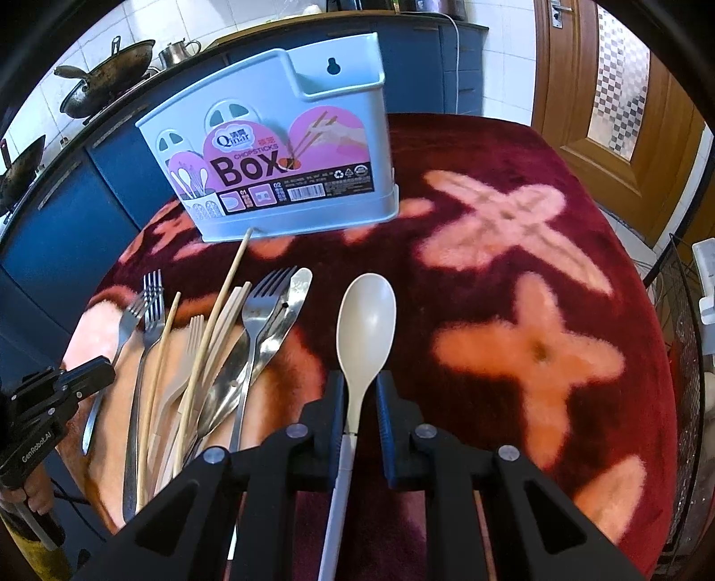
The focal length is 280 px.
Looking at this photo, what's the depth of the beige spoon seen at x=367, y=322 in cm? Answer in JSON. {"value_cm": 12.9}
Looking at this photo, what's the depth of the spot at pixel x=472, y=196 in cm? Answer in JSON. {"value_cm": 20.0}
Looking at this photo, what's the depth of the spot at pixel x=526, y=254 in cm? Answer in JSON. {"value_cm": 15.6}
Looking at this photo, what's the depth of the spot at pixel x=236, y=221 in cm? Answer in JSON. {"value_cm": 20.6}
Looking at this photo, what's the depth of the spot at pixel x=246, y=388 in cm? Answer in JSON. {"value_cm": 13.1}
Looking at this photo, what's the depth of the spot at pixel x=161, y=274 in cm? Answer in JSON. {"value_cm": 21.1}
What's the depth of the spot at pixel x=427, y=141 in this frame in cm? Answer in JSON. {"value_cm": 27.5}
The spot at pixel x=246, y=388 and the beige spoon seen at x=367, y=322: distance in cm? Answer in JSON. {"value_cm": 7.2}
